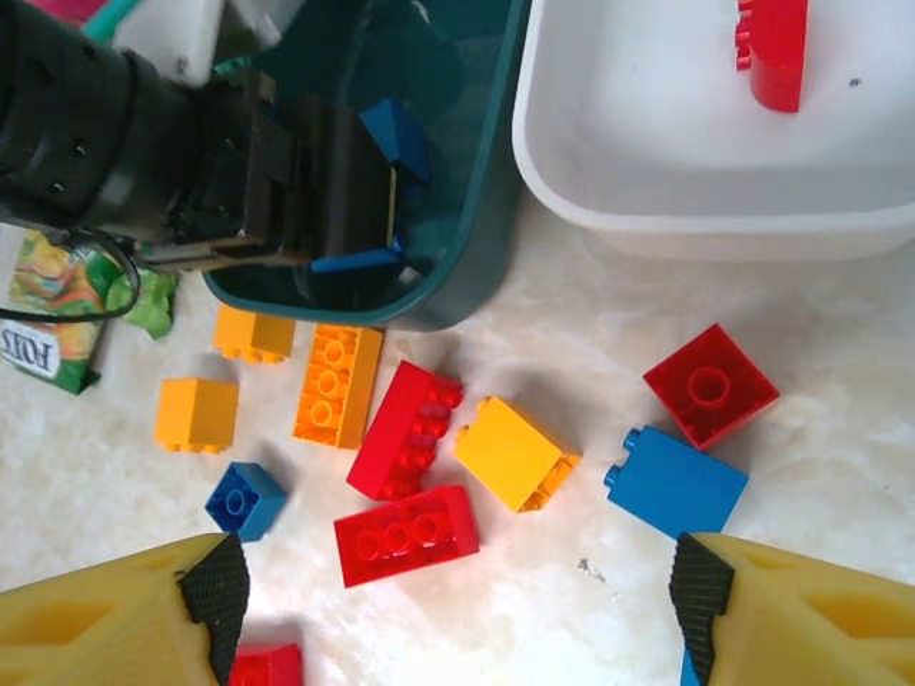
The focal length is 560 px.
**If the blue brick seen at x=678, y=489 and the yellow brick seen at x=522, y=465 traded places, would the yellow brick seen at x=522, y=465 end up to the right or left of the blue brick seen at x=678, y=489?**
Right

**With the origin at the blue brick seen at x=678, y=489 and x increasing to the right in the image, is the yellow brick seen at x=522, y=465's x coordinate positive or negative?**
Negative

